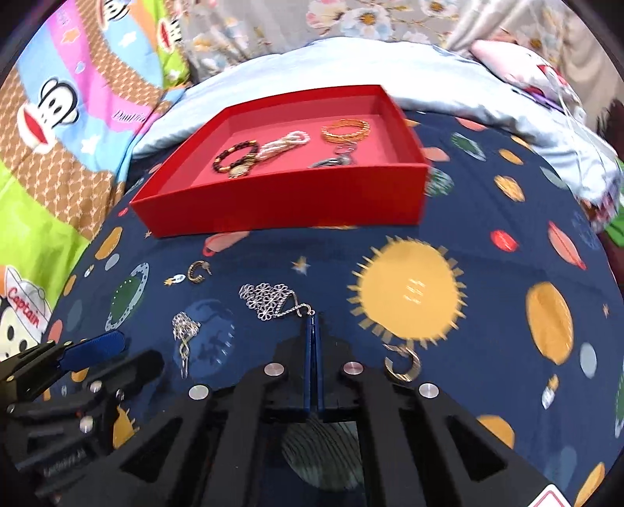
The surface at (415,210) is 15 mm above the bed.
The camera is 124 mm above the bed.
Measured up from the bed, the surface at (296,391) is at 43 mm.
